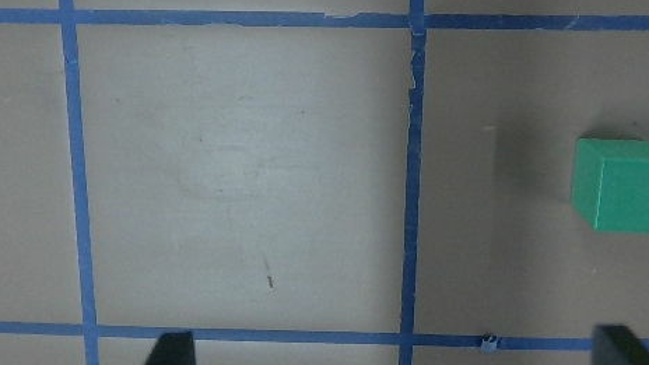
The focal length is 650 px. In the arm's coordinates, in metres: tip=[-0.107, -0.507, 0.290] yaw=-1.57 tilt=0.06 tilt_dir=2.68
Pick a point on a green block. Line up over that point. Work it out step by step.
Green block: pixel (624, 178)
Spot straight below the gripper: (370, 120)
Offset right in the picture ≈ 0.157 m
Offset up in the picture ≈ -0.030 m
Picture right, in the arm's axes = (cos(yaw), sin(yaw)) = (cos(-1.57), sin(-1.57)) = (0.001, -1.000)
Picture up, in the arm's axes = (-sin(yaw), cos(yaw)) = (1.000, 0.001)
Move = offset right * picture right + offset up * picture up = 0.157 * (0.001, -1.000) + (-0.030) * (1.000, 0.001) = (-0.030, -0.157) m
New position = tip + move = (-0.107, -0.507) + (-0.030, -0.157) = (-0.137, -0.664) m
Distance to move = sqrt((-0.030)^2 + (-0.157)^2) = 0.160 m
Already lined up (within 0.02 m)? 0.160 >= 0.02, so no
